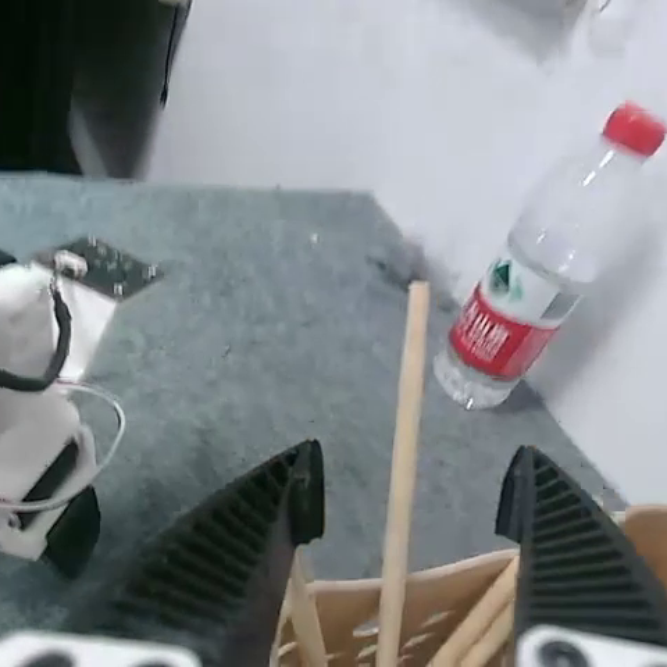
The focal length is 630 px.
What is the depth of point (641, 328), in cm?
40.8
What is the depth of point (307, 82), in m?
0.660
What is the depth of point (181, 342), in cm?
40.2
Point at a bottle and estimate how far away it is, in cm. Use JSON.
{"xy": [567, 235], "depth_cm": 36.1}
